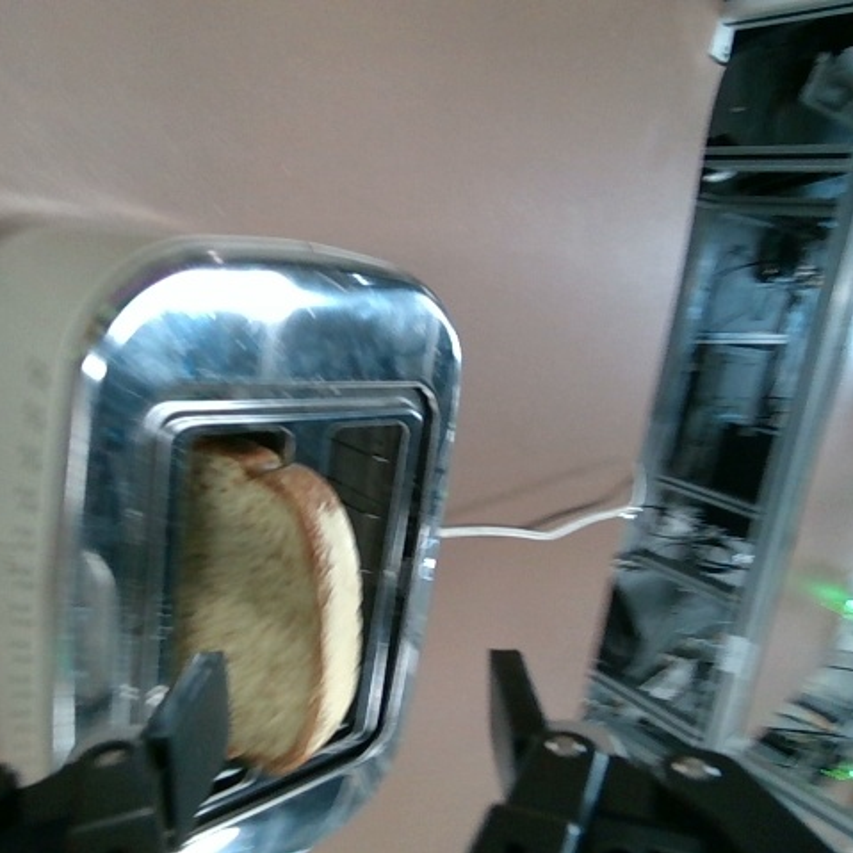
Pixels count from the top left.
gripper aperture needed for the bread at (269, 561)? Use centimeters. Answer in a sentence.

The true width of the bread at (269, 561) is 5.8 centimeters.

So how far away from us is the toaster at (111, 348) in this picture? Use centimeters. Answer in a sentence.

The toaster at (111, 348) appears at a camera distance of 18.1 centimeters.

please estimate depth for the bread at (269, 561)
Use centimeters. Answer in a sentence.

The bread at (269, 561) sits 21.2 centimeters from the camera.

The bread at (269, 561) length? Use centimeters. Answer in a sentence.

The maximum extent of the bread at (269, 561) is roughly 10.8 centimeters.

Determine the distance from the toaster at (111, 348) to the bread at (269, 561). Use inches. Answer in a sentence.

A string stretched from the toaster at (111, 348) to the bread at (269, 561) would measure 3.1 inches.

